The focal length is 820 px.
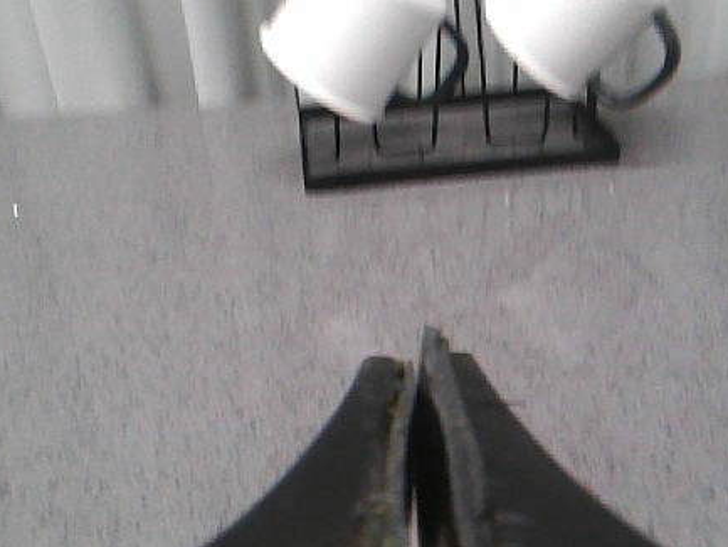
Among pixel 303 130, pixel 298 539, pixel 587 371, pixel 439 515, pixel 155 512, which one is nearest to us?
pixel 298 539

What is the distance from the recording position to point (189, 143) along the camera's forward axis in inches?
25.96

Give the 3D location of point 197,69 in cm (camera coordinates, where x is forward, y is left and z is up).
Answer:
(70.7, 14.2, 17.4)

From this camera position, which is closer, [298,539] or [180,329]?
[298,539]

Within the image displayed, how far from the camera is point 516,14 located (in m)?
0.51

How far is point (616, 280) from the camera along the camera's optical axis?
455 mm

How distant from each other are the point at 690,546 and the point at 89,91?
1.993ft

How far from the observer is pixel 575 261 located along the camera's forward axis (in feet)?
1.56

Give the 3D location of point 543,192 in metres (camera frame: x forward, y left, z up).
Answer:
(0.549, -0.122, 0.054)

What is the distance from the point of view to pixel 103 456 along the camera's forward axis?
372 mm

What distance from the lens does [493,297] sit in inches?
17.75

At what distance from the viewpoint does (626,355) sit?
0.40 meters

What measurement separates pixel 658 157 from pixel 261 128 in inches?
12.32

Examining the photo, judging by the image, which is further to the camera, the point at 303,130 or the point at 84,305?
the point at 303,130

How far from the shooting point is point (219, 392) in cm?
40.1

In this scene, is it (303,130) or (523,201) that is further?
(303,130)

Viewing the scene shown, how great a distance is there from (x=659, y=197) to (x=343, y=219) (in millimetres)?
208

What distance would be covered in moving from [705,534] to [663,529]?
0.050 ft

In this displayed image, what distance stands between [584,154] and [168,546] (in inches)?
15.17

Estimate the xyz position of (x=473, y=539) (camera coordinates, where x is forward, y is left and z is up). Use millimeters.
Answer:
(74, -10, -23)

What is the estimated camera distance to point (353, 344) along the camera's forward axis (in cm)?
42.6

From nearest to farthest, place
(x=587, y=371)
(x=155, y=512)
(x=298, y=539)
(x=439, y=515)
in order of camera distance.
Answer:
(x=298, y=539) < (x=439, y=515) < (x=155, y=512) < (x=587, y=371)

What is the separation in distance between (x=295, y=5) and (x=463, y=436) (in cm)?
45.2
